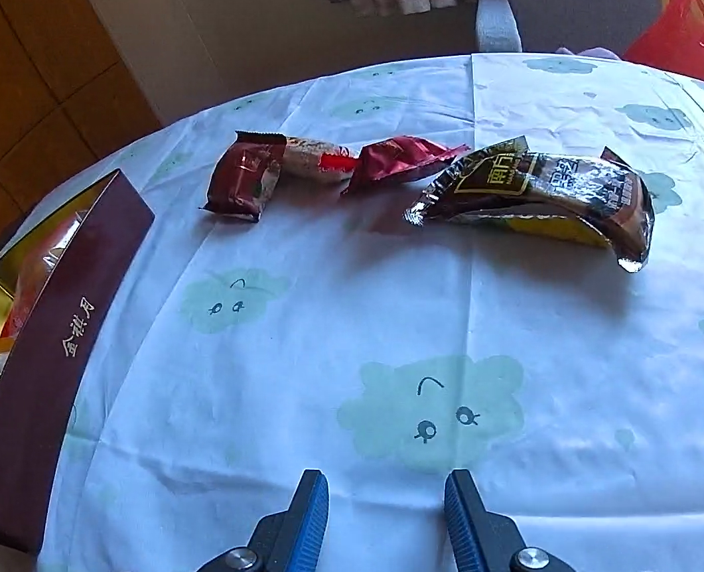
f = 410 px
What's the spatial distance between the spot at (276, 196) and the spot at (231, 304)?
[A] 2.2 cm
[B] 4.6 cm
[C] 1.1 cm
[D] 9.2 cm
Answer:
[D]
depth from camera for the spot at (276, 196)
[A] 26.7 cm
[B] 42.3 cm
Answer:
[A]
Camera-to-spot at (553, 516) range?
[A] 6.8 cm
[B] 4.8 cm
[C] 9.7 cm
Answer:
[C]
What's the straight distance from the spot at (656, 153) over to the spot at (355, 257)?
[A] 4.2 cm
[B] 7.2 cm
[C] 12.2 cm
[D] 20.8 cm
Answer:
[D]
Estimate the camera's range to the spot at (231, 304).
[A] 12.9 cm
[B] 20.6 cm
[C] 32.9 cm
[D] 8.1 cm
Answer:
[B]
